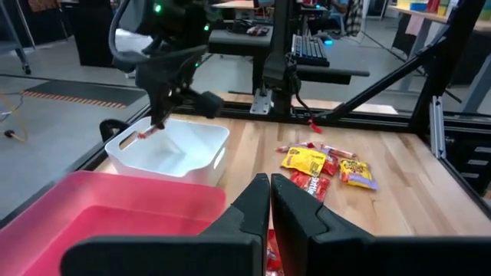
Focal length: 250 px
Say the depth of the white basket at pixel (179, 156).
0.534 m
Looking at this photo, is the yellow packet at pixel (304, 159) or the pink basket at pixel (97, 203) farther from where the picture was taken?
the yellow packet
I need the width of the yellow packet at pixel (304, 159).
0.076 m
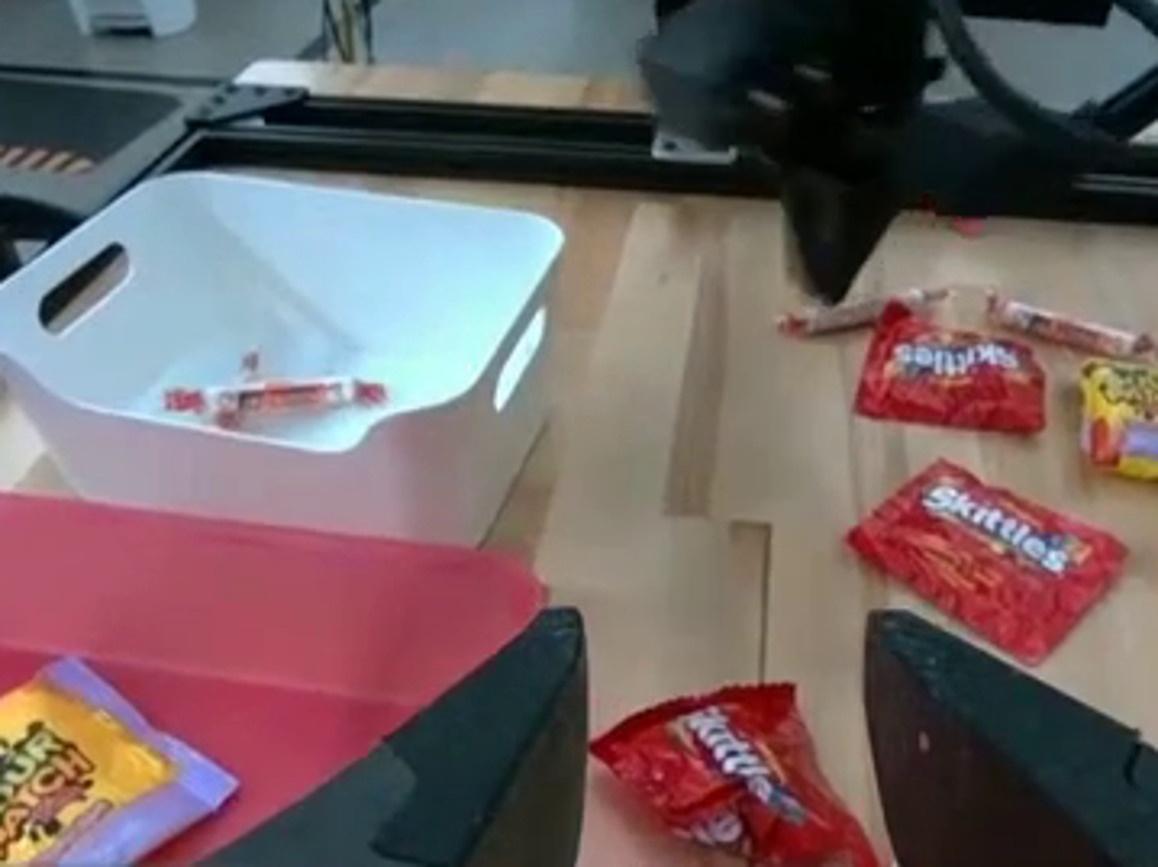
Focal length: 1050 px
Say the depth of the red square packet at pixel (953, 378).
0.466 m
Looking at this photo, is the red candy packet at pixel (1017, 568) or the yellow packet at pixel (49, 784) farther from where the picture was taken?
the red candy packet
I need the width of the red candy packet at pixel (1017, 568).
0.081 m
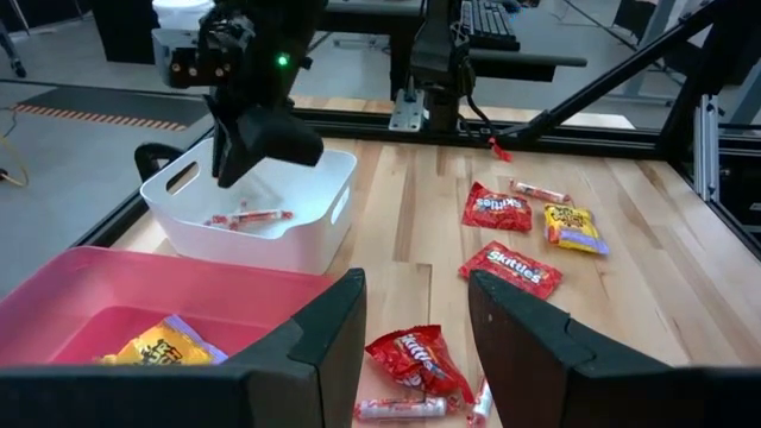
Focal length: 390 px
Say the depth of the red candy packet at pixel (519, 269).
0.403 m
